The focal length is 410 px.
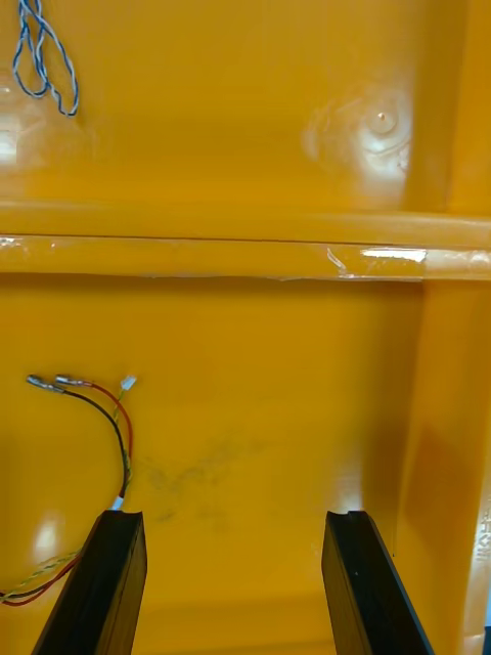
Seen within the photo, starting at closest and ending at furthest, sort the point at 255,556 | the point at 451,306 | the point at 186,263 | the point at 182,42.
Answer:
the point at 186,263, the point at 182,42, the point at 451,306, the point at 255,556

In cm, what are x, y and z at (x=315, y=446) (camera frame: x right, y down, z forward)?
(5.2, 8.0, 26.8)

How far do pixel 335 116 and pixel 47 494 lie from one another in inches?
11.34

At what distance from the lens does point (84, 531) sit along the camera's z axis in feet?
0.85

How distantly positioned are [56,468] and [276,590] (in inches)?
6.95

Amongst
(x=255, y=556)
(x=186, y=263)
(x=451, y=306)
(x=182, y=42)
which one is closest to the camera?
(x=186, y=263)

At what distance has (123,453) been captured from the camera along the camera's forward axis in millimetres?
251

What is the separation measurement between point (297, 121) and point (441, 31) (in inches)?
3.87

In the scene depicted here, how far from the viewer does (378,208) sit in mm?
244

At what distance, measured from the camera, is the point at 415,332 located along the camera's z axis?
10.29 inches

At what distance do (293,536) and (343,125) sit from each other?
268 millimetres

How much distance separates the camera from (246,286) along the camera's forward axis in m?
0.24

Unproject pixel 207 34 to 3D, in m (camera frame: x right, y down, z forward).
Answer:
(-0.016, -0.157, 0.215)

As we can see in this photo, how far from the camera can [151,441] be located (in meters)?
0.25

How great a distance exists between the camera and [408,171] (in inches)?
9.54

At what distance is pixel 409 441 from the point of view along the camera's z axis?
0.899 ft

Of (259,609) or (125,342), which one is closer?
(125,342)

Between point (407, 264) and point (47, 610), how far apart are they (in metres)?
0.31

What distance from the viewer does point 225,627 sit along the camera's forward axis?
0.942ft

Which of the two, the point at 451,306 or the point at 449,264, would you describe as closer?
the point at 449,264

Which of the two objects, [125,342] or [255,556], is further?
[255,556]

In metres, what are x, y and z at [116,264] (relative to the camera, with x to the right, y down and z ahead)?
(-0.051, -0.026, 0.171)

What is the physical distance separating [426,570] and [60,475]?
242mm
